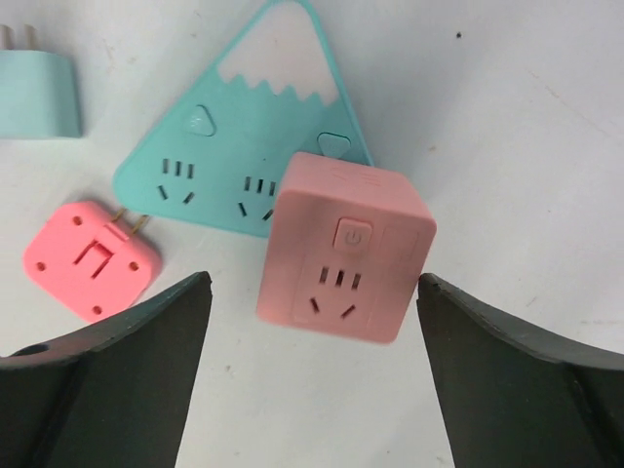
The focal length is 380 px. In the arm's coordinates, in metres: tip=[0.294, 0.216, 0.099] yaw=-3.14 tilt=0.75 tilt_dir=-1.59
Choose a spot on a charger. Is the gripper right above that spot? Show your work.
Charger: at (37, 83)
Where the gripper would land: (313, 279)
Offset right in the image ≈ -0.138 m
Offset up in the image ≈ 0.087 m
Image right, in the arm's axes = (cos(yaw), sin(yaw)) = (cos(-3.14), sin(-3.14)) = (-1.000, -0.002)
Image up, in the arm's axes = (-sin(yaw), cos(yaw)) = (0.002, -1.000)
Move = offset right · image right + offset up · image up = -0.138 · (-1.000, -0.002) + 0.087 · (0.002, -1.000) = (0.138, -0.087) m
New position = tip + move = (0.294, 0.216) + (0.138, -0.087) = (0.432, 0.129) m
Length of the move = √(0.138² + (-0.087)²) = 0.163 m
Lined up (within 0.02 m)? 0.163 ≥ 0.02, so no
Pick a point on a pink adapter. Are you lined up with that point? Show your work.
Pink adapter: at (354, 229)
Where the gripper would land: (313, 279)
Offset right in the image ≈ 0.015 m
Offset up in the image ≈ 0.021 m
Image right, in the arm's axes = (cos(yaw), sin(yaw)) = (cos(-3.14), sin(-3.14)) = (-1.000, -0.002)
Image up, in the arm's axes = (-sin(yaw), cos(yaw)) = (0.002, -1.000)
Move = offset right · image right + offset up · image up = 0.015 · (-1.000, -0.002) + 0.021 · (0.002, -1.000) = (-0.015, -0.021) m
New position = tip + move = (0.294, 0.216) + (-0.015, -0.021) = (0.279, 0.195) m
Length of the move = √((-0.015)² + (-0.021)²) = 0.026 m
Lined up (within 0.02 m)? 0.026 ≥ 0.02, so no
